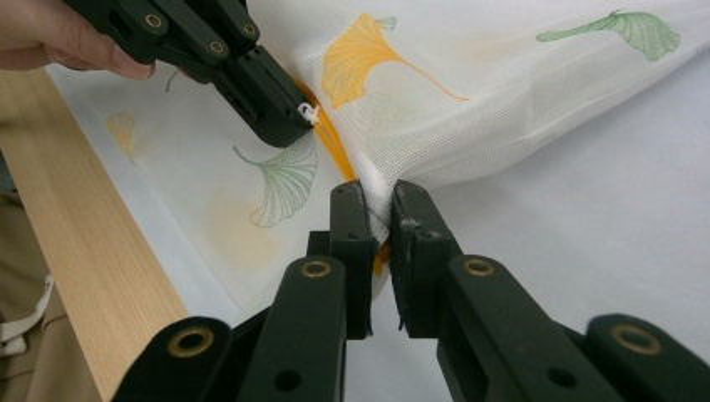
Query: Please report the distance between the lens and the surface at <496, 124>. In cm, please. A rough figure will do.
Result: 13 centimeters or so.
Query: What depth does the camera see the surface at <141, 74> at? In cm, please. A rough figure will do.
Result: The depth is 16 centimeters.
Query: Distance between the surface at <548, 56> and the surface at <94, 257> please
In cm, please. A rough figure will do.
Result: Straight line: 27 centimeters.
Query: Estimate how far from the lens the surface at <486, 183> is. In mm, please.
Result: About 167 millimeters.
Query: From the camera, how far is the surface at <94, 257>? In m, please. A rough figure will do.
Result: Looks like 0.22 meters.
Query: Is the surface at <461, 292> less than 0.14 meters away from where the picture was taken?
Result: yes
